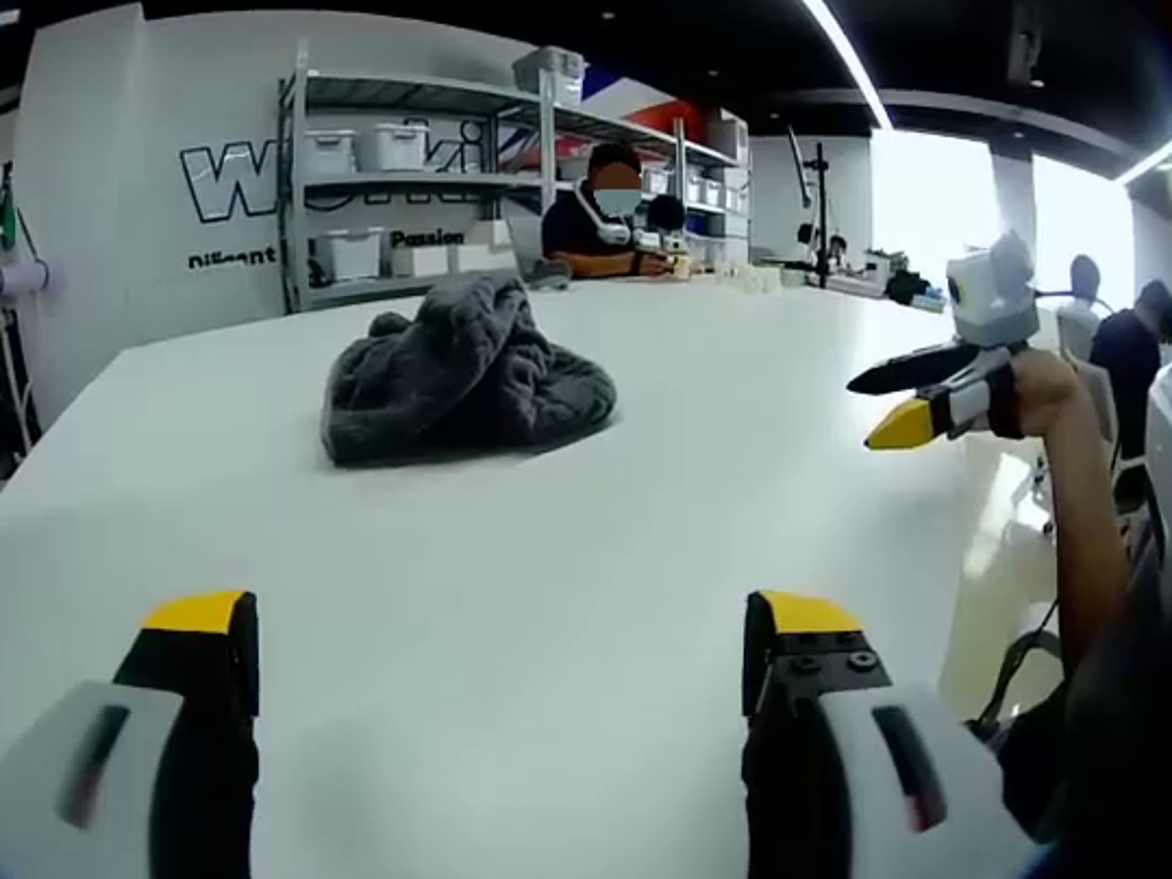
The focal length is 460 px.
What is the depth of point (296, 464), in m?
0.31
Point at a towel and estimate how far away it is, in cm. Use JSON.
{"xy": [464, 373], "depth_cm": 30.1}
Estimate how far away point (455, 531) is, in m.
0.24
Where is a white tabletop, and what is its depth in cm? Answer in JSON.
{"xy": [553, 579], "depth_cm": 20.3}
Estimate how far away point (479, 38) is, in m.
2.65
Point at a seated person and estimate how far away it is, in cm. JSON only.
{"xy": [601, 220], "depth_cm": 164.3}
